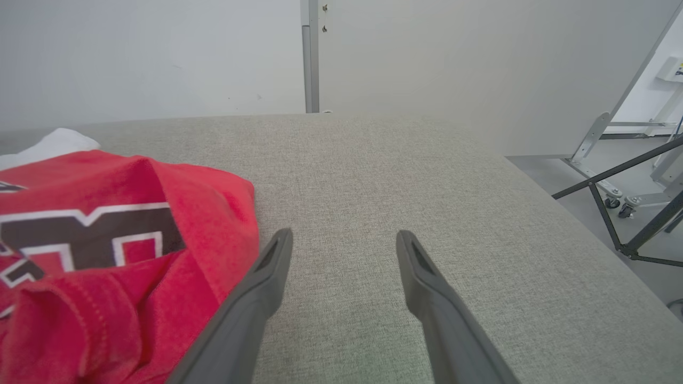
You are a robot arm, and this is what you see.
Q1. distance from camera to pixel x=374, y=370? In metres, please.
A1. 0.134 metres

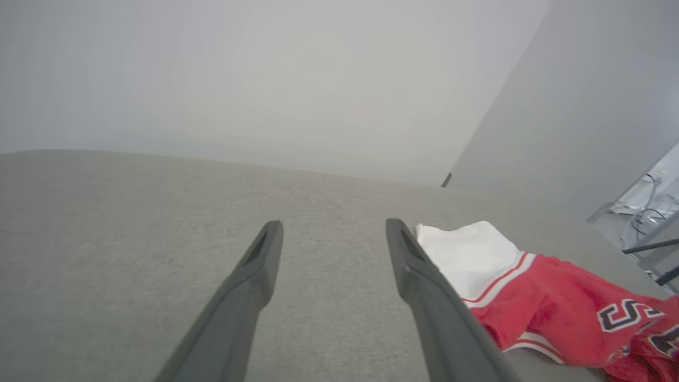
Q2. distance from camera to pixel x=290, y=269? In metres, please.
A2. 0.244 metres

